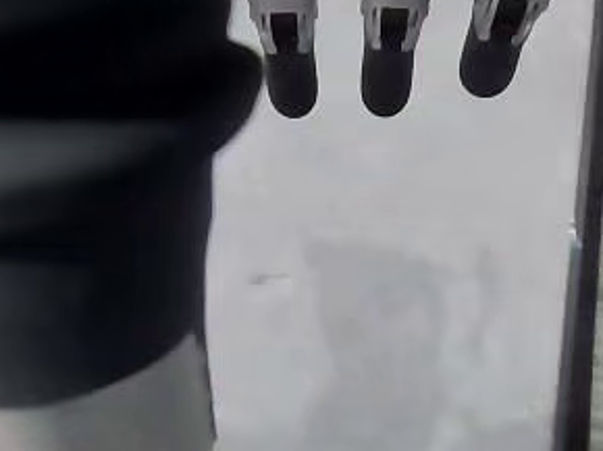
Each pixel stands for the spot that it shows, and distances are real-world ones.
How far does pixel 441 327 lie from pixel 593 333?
0.844 ft

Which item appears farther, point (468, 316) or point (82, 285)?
point (468, 316)

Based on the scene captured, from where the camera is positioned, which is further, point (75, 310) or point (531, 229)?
point (531, 229)

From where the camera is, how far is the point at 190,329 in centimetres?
6.9

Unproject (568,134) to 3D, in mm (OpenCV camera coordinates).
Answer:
(301, -103, 689)

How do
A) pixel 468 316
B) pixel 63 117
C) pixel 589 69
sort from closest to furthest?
pixel 63 117, pixel 468 316, pixel 589 69

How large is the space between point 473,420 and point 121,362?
542 mm

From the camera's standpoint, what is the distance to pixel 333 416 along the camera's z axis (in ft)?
1.427

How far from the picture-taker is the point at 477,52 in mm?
163

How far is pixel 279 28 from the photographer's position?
0.134m

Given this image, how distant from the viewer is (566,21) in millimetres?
692

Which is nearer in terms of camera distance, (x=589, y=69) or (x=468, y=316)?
(x=468, y=316)

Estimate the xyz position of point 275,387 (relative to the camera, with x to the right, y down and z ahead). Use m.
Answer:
(-0.016, 0.104, 0.402)

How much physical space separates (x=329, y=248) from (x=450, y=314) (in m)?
0.154

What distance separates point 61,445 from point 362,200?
40.6 centimetres

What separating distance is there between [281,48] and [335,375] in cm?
33.2

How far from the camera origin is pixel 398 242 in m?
0.486

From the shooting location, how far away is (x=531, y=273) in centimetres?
62.5

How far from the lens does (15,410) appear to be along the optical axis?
0.203ft

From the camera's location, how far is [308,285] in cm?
42.3

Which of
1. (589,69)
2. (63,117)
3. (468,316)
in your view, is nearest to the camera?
(63,117)

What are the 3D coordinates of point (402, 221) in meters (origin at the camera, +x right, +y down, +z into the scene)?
(0.080, -0.004, 0.491)
